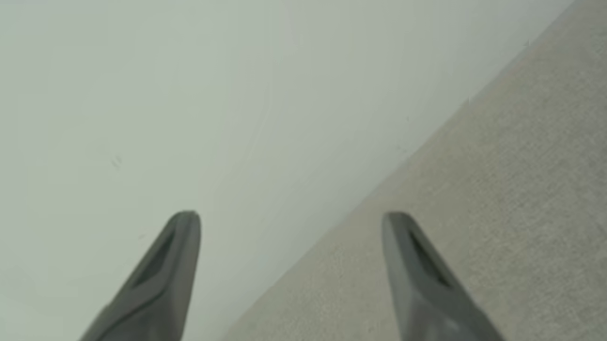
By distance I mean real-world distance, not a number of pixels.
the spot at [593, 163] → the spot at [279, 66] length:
41 cm
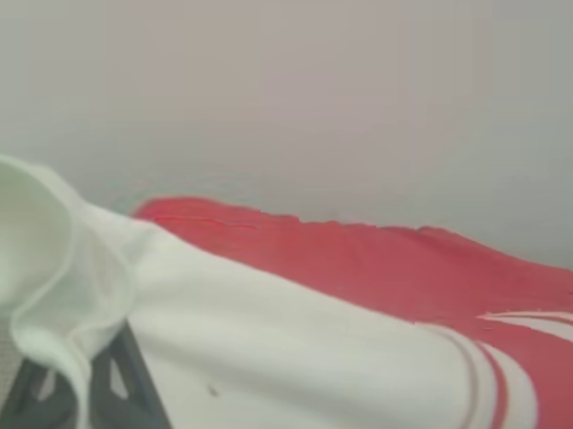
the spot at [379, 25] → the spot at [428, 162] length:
13 cm
